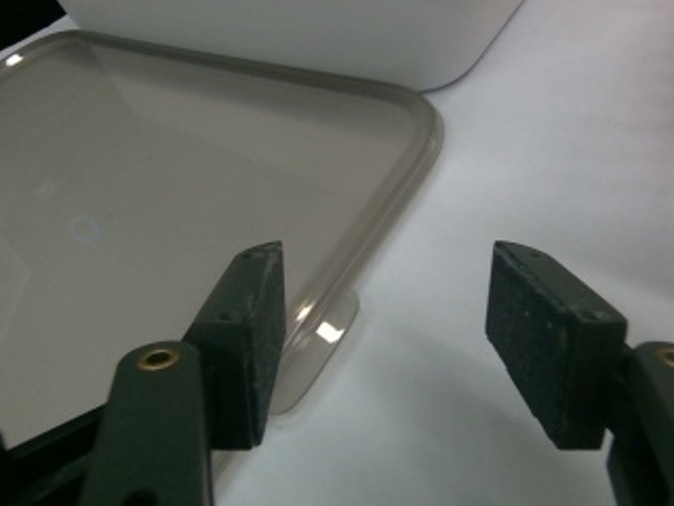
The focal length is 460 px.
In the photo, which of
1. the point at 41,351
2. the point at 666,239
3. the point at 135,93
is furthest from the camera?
the point at 135,93

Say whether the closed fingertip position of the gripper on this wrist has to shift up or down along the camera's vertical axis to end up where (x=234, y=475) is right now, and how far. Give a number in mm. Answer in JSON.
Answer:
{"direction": "down", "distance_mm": 53}

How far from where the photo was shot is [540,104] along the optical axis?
183 mm

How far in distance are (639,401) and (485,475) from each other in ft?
0.193

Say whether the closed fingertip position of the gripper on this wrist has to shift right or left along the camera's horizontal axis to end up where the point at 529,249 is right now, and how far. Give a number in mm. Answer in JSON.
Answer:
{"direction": "right", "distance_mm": 26}

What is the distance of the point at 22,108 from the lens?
0.286 meters

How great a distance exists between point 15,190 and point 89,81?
9.4 centimetres

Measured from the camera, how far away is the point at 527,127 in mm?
177

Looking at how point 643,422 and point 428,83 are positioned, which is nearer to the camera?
point 643,422

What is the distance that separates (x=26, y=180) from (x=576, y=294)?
257 millimetres

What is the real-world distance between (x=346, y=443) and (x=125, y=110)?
220mm

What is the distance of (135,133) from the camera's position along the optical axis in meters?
0.236

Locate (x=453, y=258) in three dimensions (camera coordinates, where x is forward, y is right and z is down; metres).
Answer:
(0.148, 0.038, 0.002)

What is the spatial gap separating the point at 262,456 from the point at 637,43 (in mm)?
221

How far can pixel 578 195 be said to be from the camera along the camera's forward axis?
15.1 centimetres

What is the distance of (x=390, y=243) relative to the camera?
157mm

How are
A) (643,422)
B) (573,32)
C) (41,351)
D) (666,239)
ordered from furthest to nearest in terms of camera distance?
(573,32)
(41,351)
(666,239)
(643,422)

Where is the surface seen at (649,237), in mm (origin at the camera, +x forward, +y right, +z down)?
(135, 95, -5)

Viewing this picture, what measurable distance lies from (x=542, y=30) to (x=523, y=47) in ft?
0.055

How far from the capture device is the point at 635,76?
0.592ft

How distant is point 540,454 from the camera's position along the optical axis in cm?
10.7

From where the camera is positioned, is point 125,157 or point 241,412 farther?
point 125,157

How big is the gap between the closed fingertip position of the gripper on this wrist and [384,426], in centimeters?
4.0

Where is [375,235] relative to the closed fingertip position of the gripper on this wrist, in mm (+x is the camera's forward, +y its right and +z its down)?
(45, 1, -13)

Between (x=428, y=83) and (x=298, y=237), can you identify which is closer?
(x=298, y=237)

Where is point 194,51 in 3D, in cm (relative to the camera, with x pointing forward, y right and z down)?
(26.5, -8.1, -11.6)

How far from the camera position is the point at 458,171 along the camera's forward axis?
0.561ft
